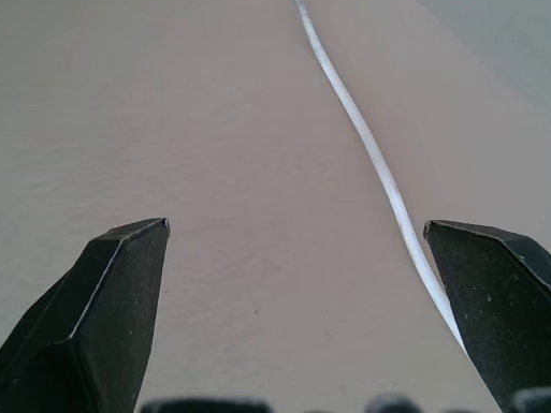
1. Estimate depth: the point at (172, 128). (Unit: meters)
About 0.245 meters.
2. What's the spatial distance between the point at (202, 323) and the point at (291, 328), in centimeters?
About 4.3 centimeters.
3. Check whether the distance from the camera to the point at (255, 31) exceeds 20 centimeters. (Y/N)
Y.
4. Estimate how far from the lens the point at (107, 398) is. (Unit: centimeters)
About 6.6 centimeters.
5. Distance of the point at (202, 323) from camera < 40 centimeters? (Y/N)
Y.
